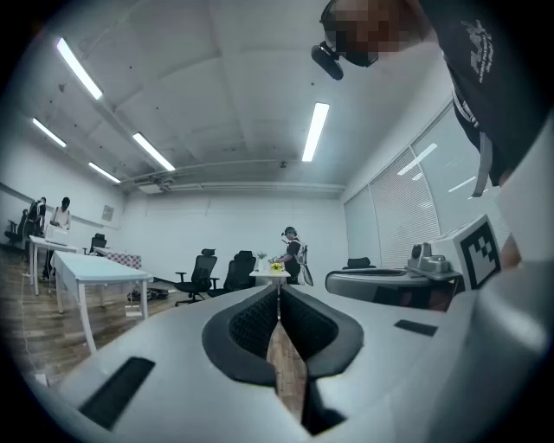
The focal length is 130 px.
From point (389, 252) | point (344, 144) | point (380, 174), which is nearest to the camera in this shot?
point (389, 252)

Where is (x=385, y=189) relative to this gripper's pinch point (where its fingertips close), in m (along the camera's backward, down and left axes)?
(-1.648, -0.583, -1.754)

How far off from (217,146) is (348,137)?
3121mm

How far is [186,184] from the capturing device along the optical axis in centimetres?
302.7

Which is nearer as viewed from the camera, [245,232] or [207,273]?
[207,273]

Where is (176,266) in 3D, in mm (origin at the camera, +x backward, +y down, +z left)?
(-2962, 1239, 2809)

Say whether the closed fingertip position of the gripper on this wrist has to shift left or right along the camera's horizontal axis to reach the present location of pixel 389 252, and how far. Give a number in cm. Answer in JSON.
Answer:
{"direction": "right", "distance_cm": 173.3}

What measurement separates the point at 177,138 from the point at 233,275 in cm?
338.2

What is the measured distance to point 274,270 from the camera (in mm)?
1846

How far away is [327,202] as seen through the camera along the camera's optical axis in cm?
346.5

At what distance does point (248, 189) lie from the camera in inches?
125.42

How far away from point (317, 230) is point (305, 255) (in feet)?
3.51

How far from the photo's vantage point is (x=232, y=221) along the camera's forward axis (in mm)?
3327

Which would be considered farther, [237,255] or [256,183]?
[256,183]

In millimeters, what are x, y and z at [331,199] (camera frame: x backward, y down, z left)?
(-3489, -614, -1484)

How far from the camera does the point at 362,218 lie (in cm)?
245.2

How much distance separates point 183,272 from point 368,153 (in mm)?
4302

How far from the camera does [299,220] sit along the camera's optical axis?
10.928 ft

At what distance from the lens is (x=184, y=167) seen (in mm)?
2590

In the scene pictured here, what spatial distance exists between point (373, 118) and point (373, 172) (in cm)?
110.3

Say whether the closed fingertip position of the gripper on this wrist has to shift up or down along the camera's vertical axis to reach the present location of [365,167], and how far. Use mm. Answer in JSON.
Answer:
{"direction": "up", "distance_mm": 1168}

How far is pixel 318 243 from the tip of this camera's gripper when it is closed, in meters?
3.24

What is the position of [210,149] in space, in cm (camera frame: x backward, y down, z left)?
(-294.1, -188.6, 175.9)

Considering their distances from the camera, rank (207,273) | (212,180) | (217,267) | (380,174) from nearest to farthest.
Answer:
(380,174)
(207,273)
(217,267)
(212,180)

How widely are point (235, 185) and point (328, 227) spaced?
100.88 inches

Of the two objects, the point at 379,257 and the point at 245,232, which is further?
the point at 245,232

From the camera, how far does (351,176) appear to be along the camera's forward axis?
2.92m
